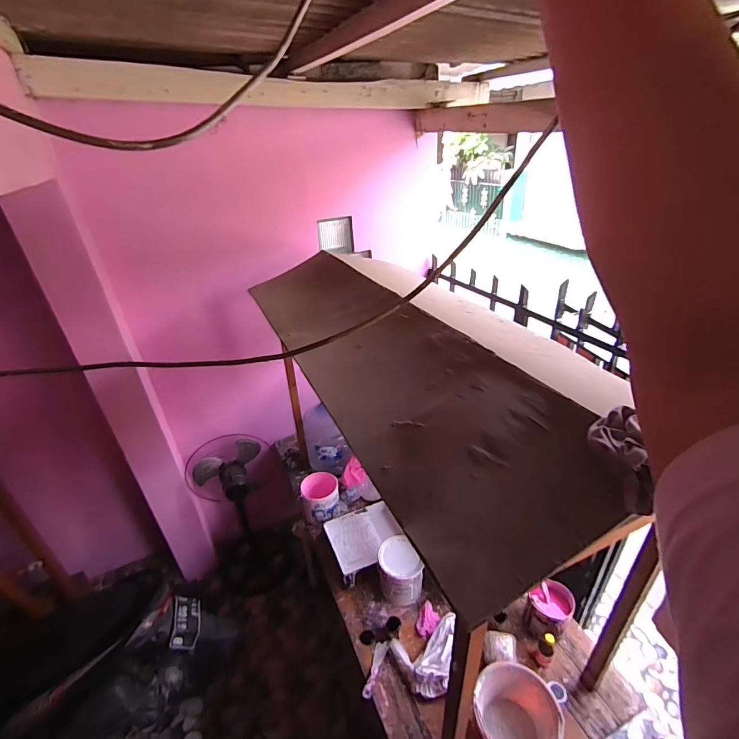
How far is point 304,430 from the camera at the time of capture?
218.3 cm

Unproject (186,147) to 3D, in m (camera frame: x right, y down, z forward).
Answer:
(-0.781, -0.946, 1.729)

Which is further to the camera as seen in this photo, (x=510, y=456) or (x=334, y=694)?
(x=334, y=694)

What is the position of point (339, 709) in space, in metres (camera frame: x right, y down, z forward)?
(-0.148, 1.696, 1.962)

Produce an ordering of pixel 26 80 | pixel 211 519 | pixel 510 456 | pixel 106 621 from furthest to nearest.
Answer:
pixel 211 519
pixel 106 621
pixel 26 80
pixel 510 456

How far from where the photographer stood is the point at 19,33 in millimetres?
1280

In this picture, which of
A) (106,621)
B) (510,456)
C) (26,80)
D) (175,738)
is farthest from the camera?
(175,738)

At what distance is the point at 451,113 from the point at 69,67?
1573 millimetres

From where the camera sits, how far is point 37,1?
1031mm

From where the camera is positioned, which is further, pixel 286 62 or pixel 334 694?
pixel 334 694

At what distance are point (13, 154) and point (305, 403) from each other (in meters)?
1.44

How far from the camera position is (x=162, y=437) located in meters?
2.11

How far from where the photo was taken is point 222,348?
2147 millimetres

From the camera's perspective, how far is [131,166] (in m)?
1.62

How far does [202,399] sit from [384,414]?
1655 mm

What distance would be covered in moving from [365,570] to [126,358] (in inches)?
57.04

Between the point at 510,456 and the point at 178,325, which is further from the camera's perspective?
the point at 178,325

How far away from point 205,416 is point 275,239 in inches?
41.76

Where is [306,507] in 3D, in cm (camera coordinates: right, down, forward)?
(-30.8, 68.1, 195.8)

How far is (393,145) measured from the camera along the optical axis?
207.8 centimetres

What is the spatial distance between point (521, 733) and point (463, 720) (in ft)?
1.91

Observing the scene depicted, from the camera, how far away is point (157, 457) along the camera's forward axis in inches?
84.13

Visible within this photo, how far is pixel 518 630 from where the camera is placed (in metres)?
1.48
